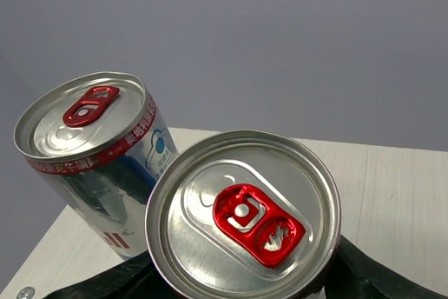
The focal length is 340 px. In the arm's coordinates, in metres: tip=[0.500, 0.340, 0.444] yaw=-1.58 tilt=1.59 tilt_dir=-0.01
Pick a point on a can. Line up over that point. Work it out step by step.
Can: pixel (95, 136)
Where the gripper would land: (258, 233)
Error right in the image ≈ -0.048 m
Error up in the image ≈ 0.007 m
Image right, in the arm's axes = (cos(yaw), sin(yaw)) = (cos(-1.58), sin(-1.58)) = (-0.009, -1.000)
Image up, in the arm's axes = (-sin(yaw), cos(yaw)) = (1.000, -0.009)
Move = error right × image right + error up × image up = -0.048 × (-0.009, -1.000) + 0.007 × (1.000, -0.009) = (0.007, 0.048) m
Goal = tip + move = (0.500, 0.340) + (0.007, 0.048) = (0.507, 0.388) m
Length of the move = √(0.007² + 0.048²) = 0.049 m
Lined up before the move (within 0.02 m)? 0.049 ≥ 0.02, so no
